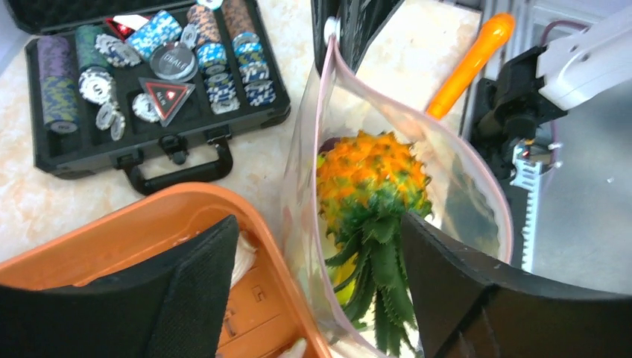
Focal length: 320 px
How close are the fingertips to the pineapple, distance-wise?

10.5cm.

